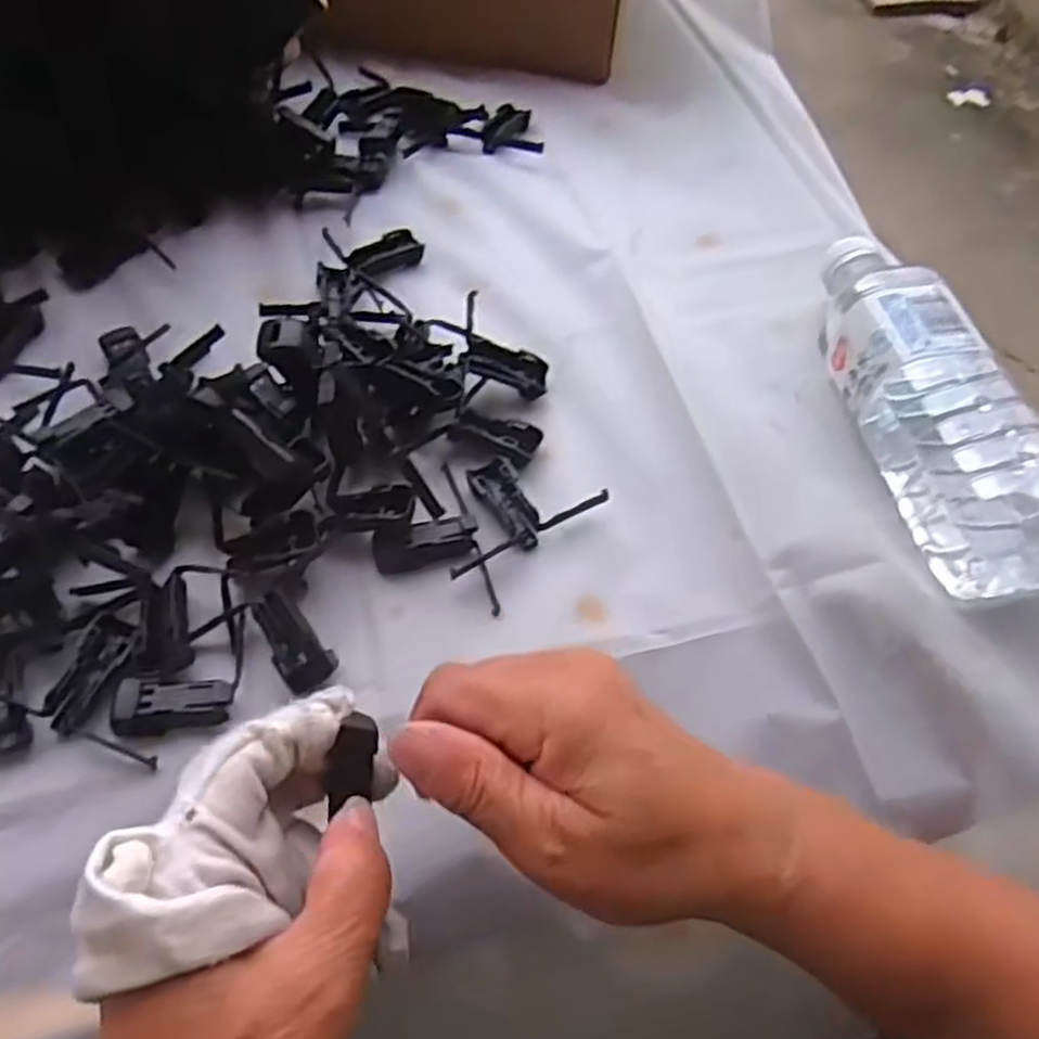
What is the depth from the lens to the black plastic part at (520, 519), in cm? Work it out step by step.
Edges: (450, 578), (607, 490)
Real span across the view ~ 8.6 cm
Span in the image = sqrt((607 - 450)**2 + (578 - 490)**2) = 180 px
Focal length ~ 810 px
Distance = focal length * real span / span in the image = 810 * 8.6 / 180 = 38.7 cm
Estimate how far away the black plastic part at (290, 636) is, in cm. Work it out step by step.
Edges: (260, 600), (322, 687)
Real span across the view ~ 4.5 cm
Span in the image = sqrt((322 - 260)**2 + (687 - 600)**2) = 107 px
Distance = focal length * real span / span in the image = 810 * 4.5 / 107 = 34.1 cm
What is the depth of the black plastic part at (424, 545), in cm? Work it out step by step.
Edges: (372, 553), (474, 539)
Real span across the view ~ 4.8 cm
Span in the image = sqrt((474 - 372)**2 + (553 - 539)**2) = 103 px
Distance = focal length * real span / span in the image = 810 * 4.8 / 103 = 37.7 cm
